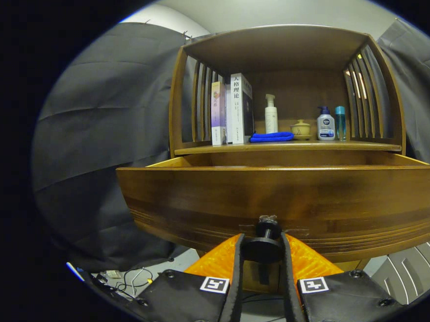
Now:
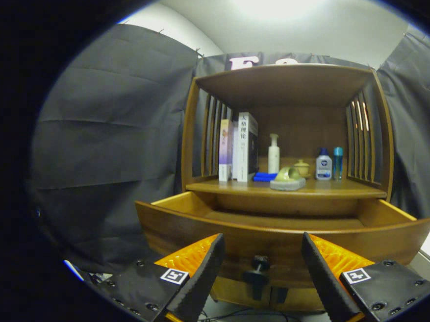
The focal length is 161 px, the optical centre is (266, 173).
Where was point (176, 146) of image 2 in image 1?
[167, 123]
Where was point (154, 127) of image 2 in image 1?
[143, 106]
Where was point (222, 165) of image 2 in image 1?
[215, 128]
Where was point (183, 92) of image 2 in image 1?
[171, 70]
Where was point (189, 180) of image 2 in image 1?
[178, 145]
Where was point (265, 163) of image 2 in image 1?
[262, 126]
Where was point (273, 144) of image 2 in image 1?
[269, 105]
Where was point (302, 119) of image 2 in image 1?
[299, 82]
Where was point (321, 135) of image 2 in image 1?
[320, 98]
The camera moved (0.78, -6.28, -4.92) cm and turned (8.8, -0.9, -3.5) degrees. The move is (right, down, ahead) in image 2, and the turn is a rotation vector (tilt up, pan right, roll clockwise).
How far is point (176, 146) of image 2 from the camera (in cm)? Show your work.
In image 1: (167, 123)
Lens distortion: too large to triangulate
Depth by eye: about 92.0 cm
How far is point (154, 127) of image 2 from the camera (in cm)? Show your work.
In image 1: (143, 106)
Lens distortion: too large to triangulate
Depth by eye: about 80.5 cm
